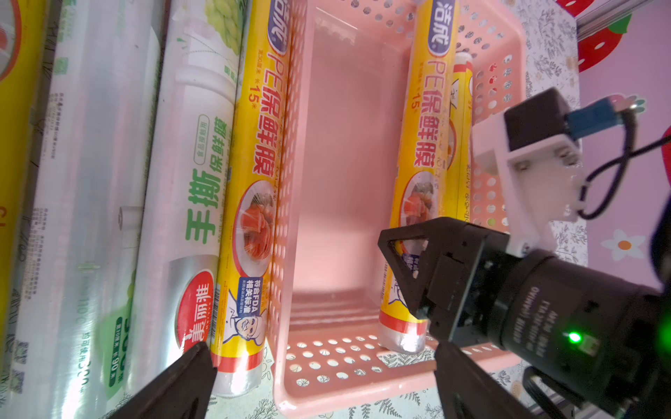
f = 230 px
1. To approach the white-green roll at (193,182) from its side facing away from the gripper, should you come in from the left or right, in the camera's view?
A. right
B. left
B
2. Of the white-green roll at (193,182) or the silvery roll at (91,182), which would a left-moving sweep hit last?
A. the silvery roll
B. the white-green roll
A
3. If the silvery roll at (91,182) were moved halfway toward the yellow roll at (254,163), would it then be left of the yellow roll at (254,163) in the camera's view?
A. yes
B. no
A
